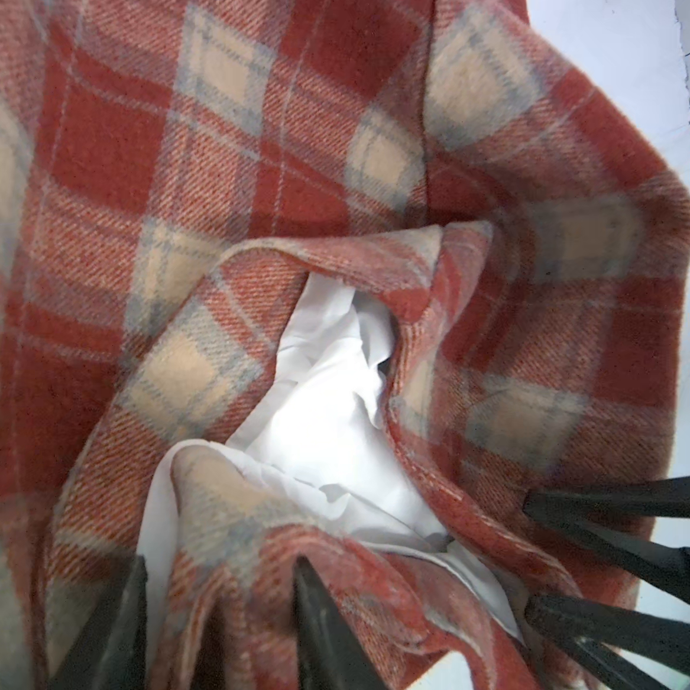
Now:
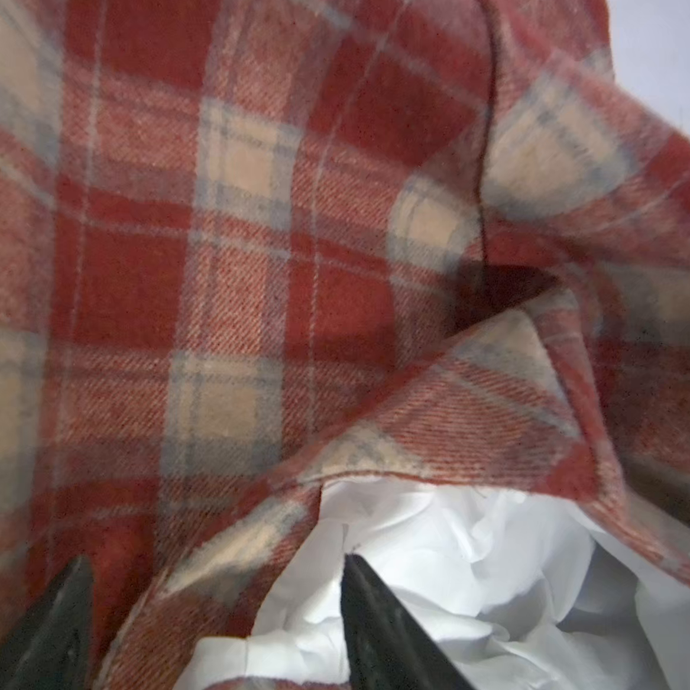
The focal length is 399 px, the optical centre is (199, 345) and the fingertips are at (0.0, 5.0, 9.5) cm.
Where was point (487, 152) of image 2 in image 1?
[428, 69]
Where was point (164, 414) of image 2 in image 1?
[131, 273]
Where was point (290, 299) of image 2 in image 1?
[256, 196]
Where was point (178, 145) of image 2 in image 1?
[163, 36]
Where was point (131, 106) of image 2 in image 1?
out of view
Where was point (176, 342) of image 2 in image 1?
[148, 209]
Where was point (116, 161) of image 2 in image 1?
[105, 34]
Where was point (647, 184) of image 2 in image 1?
[552, 106]
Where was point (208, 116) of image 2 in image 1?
[192, 18]
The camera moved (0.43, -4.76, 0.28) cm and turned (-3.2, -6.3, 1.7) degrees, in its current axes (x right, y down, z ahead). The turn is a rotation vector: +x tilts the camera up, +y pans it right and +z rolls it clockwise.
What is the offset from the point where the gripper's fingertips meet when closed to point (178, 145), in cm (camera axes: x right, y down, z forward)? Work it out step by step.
In image 1: (163, 36)
Lens distortion: small
With the camera's turn undone = (163, 36) rotated by (3.2, 6.3, -1.7) degrees = (196, 1)
Shift in y = 1 − 145 = -144 px
Pixels from centre = 1 − 345 = -344 px
Depth = (focal length × move down − pixels from centre × move ahead) ÷ shift = (399 × (-4.76) − (-344) × 0.28) ÷ (-144) = (-1899.24 − (-96.32)) ÷ (-144) = -1802.92 ÷ (-144) = 12.5 cm
Right of the camera ≈ -0.7 cm
Down from the camera ≈ -5.9 cm
From the fingertips = (right, down, depth) − fingertips = (-0.7, -5.9, 12.5) − (0.0, 5.0, 9.5) = (-0.7, -10.9, 3.0) cm
If I closed now, would that point be between the fingertips? no
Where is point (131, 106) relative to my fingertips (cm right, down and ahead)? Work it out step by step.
In image 1: out of view, so can't triangulate
Depth ≈ 12.4 cm
Right of the camera ≈ -2.1 cm
Down from the camera ≈ -7.0 cm
From the fingertips = (right, down, depth) − fingertips = (-2.1, -7.0, 12.4) − (0.0, 5.0, 9.5) = (-2.1, -12.0, 2.9) cm
If I closed now, would that point be between the fingertips? no
